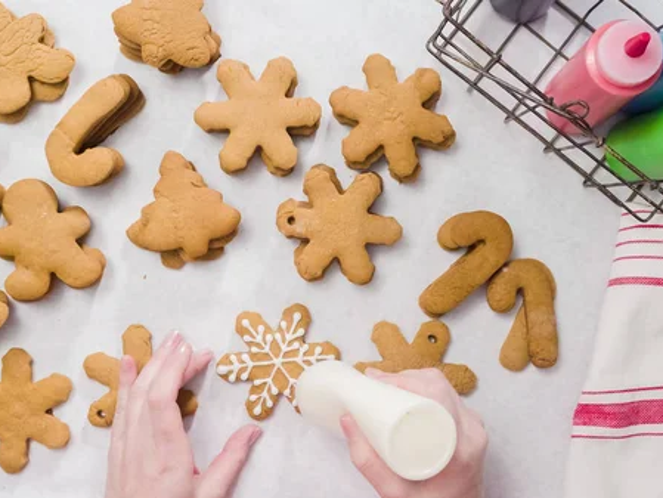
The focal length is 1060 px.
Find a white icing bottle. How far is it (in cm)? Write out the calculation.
Position in the image: (380, 417)
Endpoints: (301, 376), (452, 455)
Apparent size = sqrt((452 - 301)^2 + (455 - 376)^2) = 170 px
True size: about 9.4 cm
Distance from the camera = focal length * true size / apparent size = 1060 * 9.4 / 170 = 58.6 cm
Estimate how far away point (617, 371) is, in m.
0.738
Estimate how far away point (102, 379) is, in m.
0.764
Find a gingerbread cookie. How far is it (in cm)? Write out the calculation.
Position in the image: (392, 118)
Endpoints: (340, 87), (446, 148)
Apparent size = sqrt((446 - 340)^2 + (148 - 87)^2) = 122 px
True size: about 8.7 cm
Distance from the camera = focal length * true size / apparent size = 1060 * 8.7 / 122 = 75.6 cm
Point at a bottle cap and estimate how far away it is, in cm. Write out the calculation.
Position in the image: (629, 53)
Endpoints: (603, 74), (656, 33)
Apparent size = sqrt((656 - 603)^2 + (74 - 33)^2) = 67 px
True size: about 4.1 cm
Distance from the camera = focal length * true size / apparent size = 1060 * 4.1 / 67 = 64.9 cm
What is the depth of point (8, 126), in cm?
79.3
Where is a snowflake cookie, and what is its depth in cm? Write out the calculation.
Position in the image: (273, 358)
Endpoints: (245, 407), (309, 311)
Apparent size = sqrt((309 - 245)^2 + (407 - 311)^2) = 115 px
True size: about 8.2 cm
Distance from the camera = focal length * true size / apparent size = 1060 * 8.2 / 115 = 75.6 cm
